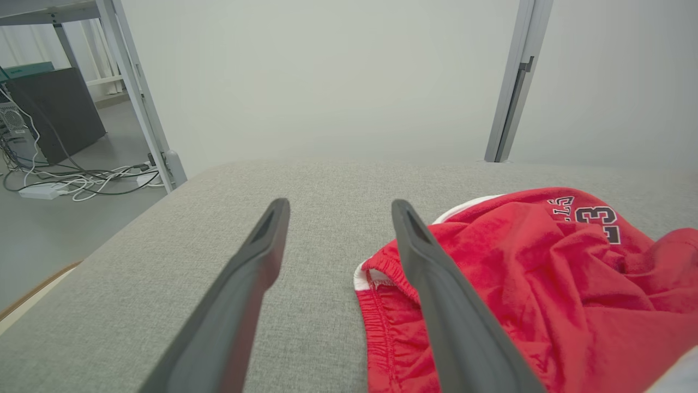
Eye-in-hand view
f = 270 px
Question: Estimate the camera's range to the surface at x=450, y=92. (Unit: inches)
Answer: 26.6 inches

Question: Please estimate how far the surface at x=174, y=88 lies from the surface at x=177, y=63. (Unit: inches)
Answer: 3.0 inches

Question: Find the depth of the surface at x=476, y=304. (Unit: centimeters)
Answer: 6.2 centimeters

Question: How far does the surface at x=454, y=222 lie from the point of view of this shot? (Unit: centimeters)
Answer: 24.0 centimeters

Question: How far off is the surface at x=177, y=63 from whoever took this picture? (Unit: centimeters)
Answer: 74.2 centimeters

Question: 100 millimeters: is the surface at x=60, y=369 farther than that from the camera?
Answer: yes

